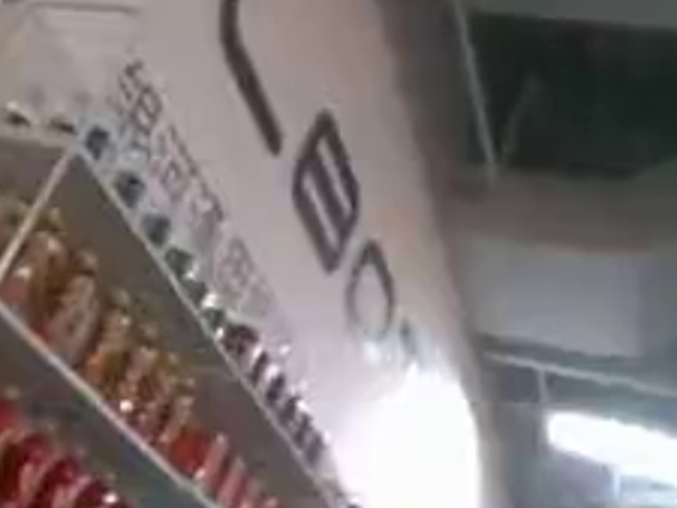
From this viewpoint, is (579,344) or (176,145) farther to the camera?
(579,344)

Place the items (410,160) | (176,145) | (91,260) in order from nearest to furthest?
1. (91,260)
2. (176,145)
3. (410,160)

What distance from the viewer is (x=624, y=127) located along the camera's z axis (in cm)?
546.4

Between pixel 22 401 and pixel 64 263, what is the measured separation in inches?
12.44

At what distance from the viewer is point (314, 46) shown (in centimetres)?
369.2

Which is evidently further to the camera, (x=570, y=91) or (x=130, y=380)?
(x=570, y=91)

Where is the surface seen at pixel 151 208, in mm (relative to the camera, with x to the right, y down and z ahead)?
(-400, -95, 2145)

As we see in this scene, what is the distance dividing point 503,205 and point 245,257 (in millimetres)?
2267

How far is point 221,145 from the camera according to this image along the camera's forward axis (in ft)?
10.40

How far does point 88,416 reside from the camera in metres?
2.13

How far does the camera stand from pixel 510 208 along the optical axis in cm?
531.7

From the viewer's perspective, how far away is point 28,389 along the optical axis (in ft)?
6.71

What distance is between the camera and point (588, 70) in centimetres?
529.6

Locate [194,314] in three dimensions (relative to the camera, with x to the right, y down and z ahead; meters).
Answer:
(-0.344, 0.145, 2.368)

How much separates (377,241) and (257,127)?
1407mm

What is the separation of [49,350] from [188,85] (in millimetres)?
1160

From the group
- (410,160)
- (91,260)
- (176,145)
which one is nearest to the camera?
(91,260)

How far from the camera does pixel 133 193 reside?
2077 millimetres

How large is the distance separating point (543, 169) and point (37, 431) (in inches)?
155.58

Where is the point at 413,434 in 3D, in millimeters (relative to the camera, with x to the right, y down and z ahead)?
(430, 1039, 5698)

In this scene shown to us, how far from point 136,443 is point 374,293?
8.556 ft

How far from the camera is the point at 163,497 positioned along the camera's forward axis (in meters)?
2.57

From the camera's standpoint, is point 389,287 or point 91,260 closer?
point 91,260
